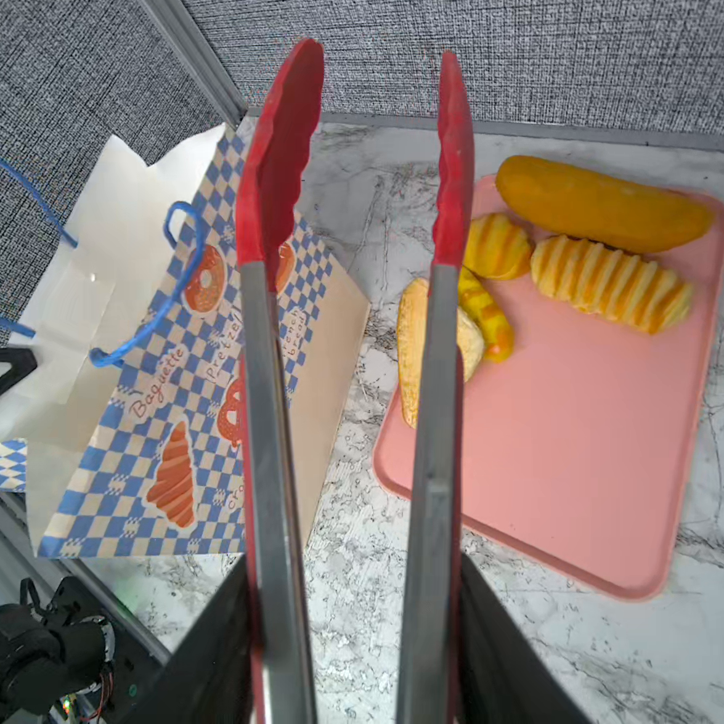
Q: How far off are the gripper fingertips from the fake bread? A rough figure will do.
A: about 40 cm
Q: How far off are the gripper fingertips from the pink tray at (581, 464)? A rough figure will do.
A: about 37 cm
